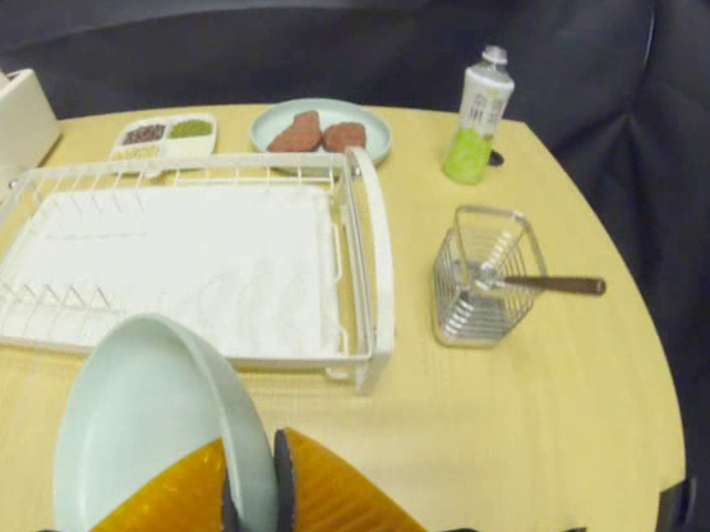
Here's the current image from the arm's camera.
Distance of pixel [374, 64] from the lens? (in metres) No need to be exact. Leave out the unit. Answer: 0.70
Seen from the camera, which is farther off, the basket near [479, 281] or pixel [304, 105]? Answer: pixel [304, 105]
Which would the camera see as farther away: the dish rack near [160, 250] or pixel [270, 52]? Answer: pixel [270, 52]
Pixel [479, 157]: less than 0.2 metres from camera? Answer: no
